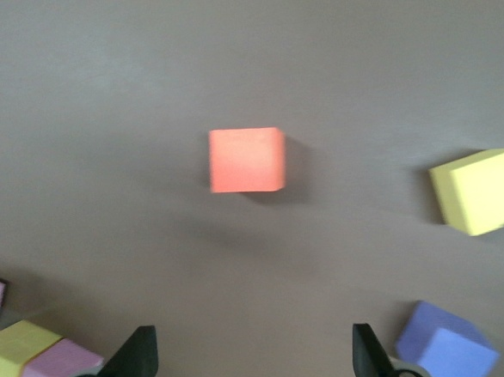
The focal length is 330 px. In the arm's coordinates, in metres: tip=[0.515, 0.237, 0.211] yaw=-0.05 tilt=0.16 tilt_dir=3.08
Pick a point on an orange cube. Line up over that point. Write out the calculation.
Orange cube: at (247, 156)
Where the gripper would land: (295, 239)
Offset right in the image ≈ -0.039 m
Offset up in the image ≈ 0.090 m
Image right, in the arm's axes = (cos(yaw), sin(yaw)) = (cos(-0.05), sin(-0.05)) = (0.999, -0.050)
Image up, in the arm's axes = (-sin(yaw), cos(yaw)) = (0.050, 0.999)
Move = offset right · image right + offset up · image up = -0.039 · (0.999, -0.050) + 0.090 · (0.050, 0.999) = (-0.034, 0.092) m
Goal = tip + move = (0.515, 0.237) + (-0.034, 0.092) = (0.481, 0.329) m
Distance to move = √((-0.034)² + 0.092²) = 0.098 m
Lined up before moving (within 0.02 m)? 0.098 ≥ 0.02, so no
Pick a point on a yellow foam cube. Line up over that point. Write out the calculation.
Yellow foam cube: at (486, 189)
Where the gripper would land: (295, 239)
Offset right in the image ≈ 0.171 m
Offset up in the image ≈ 0.060 m
Image right, in the arm's axes = (cos(yaw), sin(yaw)) = (cos(-0.05), sin(-0.05)) = (0.999, -0.050)
Image up, in the arm's axes = (-sin(yaw), cos(yaw)) = (0.050, 0.999)
Move = offset right · image right + offset up · image up = 0.171 · (0.999, -0.050) + 0.060 · (0.050, 0.999) = (0.174, 0.051) m
Goal = tip + move = (0.515, 0.237) + (0.174, 0.051) = (0.689, 0.288) m
Distance to move = √(0.174² + 0.051²) = 0.181 m
Lined up before moving (within 0.02 m)? 0.181 ≥ 0.02, so no
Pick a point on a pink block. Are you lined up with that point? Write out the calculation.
Pink block: at (62, 361)
Where the gripper would land: (295, 239)
Offset right in the image ≈ -0.282 m
Offset up in the image ≈ -0.151 m
Image right, in the arm's axes = (cos(yaw), sin(yaw)) = (cos(-0.05), sin(-0.05)) = (0.999, -0.050)
Image up, in the arm's axes = (-sin(yaw), cos(yaw)) = (0.050, 0.999)
Move = offset right · image right + offset up · image up = -0.282 · (0.999, -0.050) + (-0.151) · (0.050, 0.999) = (-0.289, -0.137) m
Goal = tip + move = (0.515, 0.237) + (-0.289, -0.137) = (0.226, 0.100) m
Distance to move = √((-0.289)² + (-0.137)²) = 0.320 m
Lined up (within 0.02 m)? 0.320 ≥ 0.02, so no
